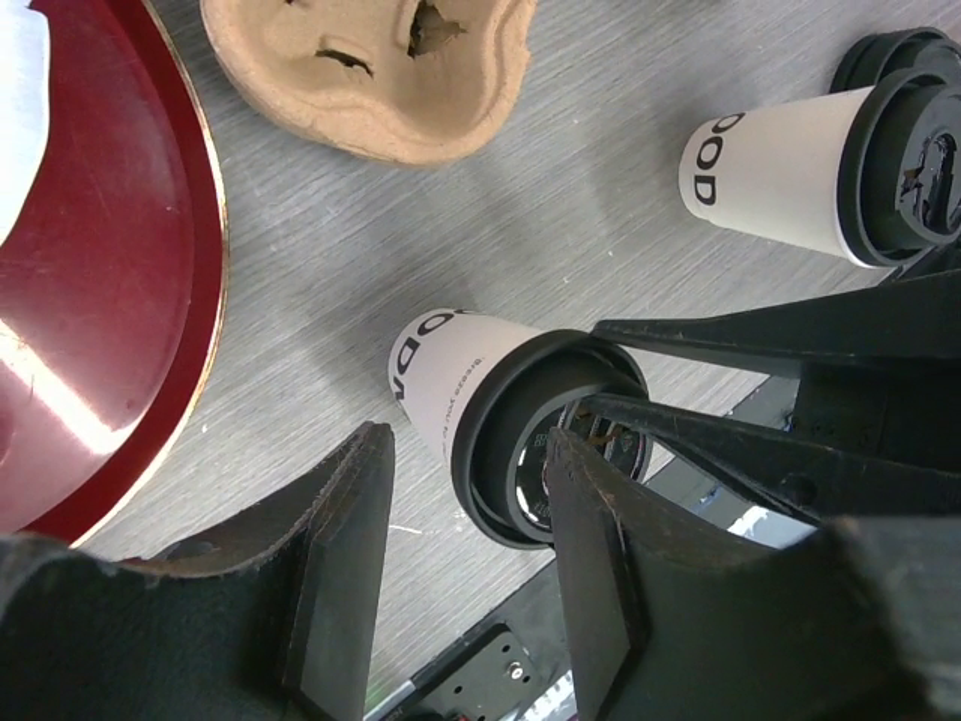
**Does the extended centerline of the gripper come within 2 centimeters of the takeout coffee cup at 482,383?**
Nope.

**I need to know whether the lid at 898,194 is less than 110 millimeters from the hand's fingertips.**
Nope.

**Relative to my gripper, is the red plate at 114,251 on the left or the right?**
Left.

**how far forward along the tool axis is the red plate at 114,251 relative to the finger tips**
Approximately 9.8 centimeters.

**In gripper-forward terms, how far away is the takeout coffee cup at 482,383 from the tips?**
Approximately 4.5 centimeters.

